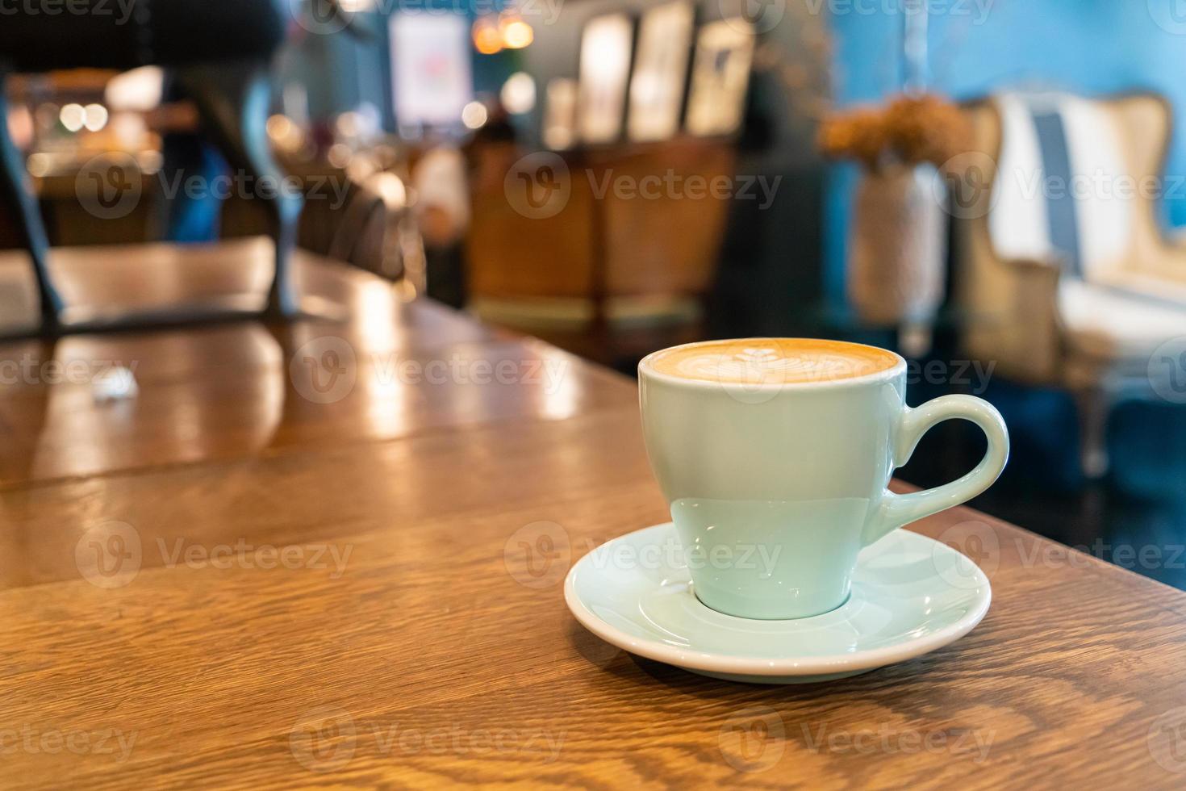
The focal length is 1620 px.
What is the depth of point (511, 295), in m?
4.56
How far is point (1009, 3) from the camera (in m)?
4.22
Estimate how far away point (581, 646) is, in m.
1.36
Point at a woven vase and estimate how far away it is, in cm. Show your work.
Location: (898, 245)
Edge pixels: (893, 325), (903, 165)
Size in the image = √((903 − 893)² + (325 − 165)²) = 160 px
True size ≈ 36.9 cm
Distance from the camera = focal length × true size ÷ size in the image = 1620 × 36.9 ÷ 160 = 373.6 cm
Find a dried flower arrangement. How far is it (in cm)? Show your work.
Location: (897, 131)
Edge pixels: (819, 138), (970, 128)
Size in the image = √((970 − 819)² + (138 − 128)²) = 151 px
True size ≈ 34.2 cm
Distance from the camera = focal length × true size ÷ size in the image = 1620 × 34.2 ÷ 151 = 366.9 cm
